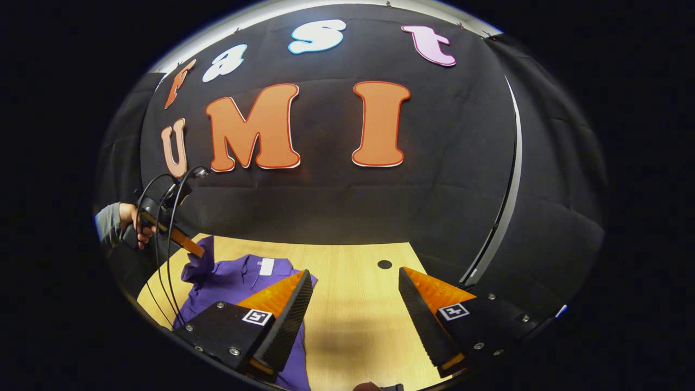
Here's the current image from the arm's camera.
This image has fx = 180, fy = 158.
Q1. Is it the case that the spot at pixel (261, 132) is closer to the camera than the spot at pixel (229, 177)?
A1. Yes

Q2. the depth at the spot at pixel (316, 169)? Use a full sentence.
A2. Measured from the camera, the spot at pixel (316, 169) is 0.517 m away.

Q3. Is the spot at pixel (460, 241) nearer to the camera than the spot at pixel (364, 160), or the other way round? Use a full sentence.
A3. Measured from the camera, the closer of the spot at pixel (364, 160) and the spot at pixel (460, 241) is the spot at pixel (364, 160).

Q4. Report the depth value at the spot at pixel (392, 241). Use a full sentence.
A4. Measured from the camera, the spot at pixel (392, 241) is 0.719 m away.

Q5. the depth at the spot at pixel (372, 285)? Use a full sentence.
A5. In camera coordinates, the spot at pixel (372, 285) has a depth of 0.498 m.

